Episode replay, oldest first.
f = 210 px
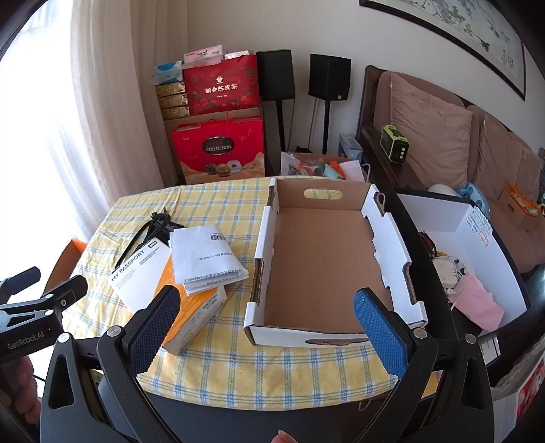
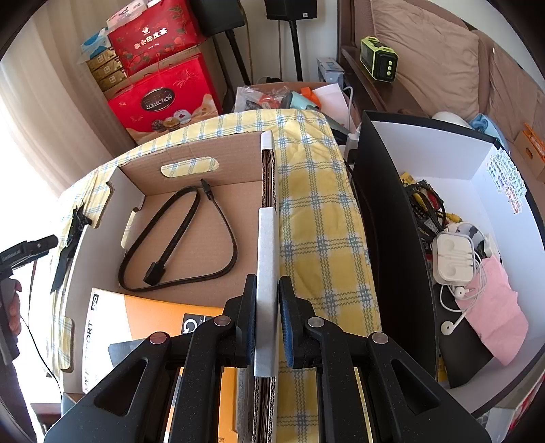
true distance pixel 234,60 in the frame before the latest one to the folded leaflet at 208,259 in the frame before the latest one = 698 millimeters
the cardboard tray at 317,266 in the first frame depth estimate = 282 millimeters
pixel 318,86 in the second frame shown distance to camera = 580 millimeters
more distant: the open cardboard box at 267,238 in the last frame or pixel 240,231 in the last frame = pixel 240,231 in the last frame
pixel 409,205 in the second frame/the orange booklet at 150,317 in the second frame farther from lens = pixel 409,205 in the second frame
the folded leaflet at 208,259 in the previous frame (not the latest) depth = 239 millimeters
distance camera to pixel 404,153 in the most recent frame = 242 millimeters
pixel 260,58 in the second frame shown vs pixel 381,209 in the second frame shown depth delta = 521 millimeters
